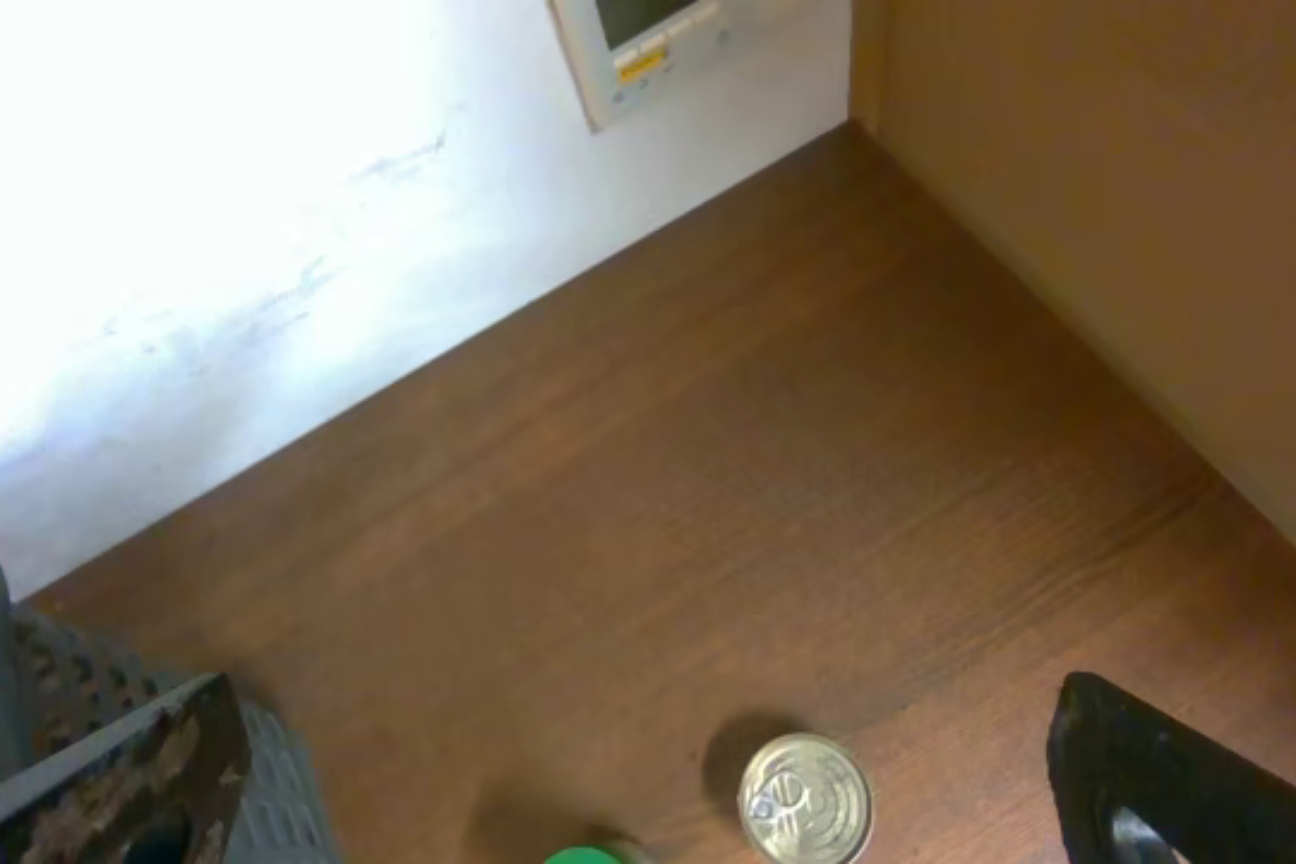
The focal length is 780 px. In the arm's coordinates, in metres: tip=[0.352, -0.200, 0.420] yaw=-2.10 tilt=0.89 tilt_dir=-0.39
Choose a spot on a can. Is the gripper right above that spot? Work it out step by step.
Can: at (807, 795)
Spot straight below the gripper: (767, 788)
Gap right in the picture ≈ 0.023 m
Gap up in the picture ≈ -0.003 m
Picture right, in the arm's axes = (cos(yaw), sin(yaw)) = (cos(-2.10), sin(-2.10)) = (-0.505, -0.863)
Picture up, in the arm's axes = (-sin(yaw), cos(yaw)) = (0.863, -0.505)
Move = gap right × picture right + gap up × picture up = 0.023 × (-0.505, -0.863) + (-0.003) × (0.863, -0.505) = (-0.014, -0.018) m
New position = tip + move = (0.352, -0.200) + (-0.014, -0.018) = (0.338, -0.218) m
Distance to move = √((-0.014)² + (-0.018)²) = 0.023 m
Lined up (within 0.02 m)? 0.023 ≥ 0.02, so no
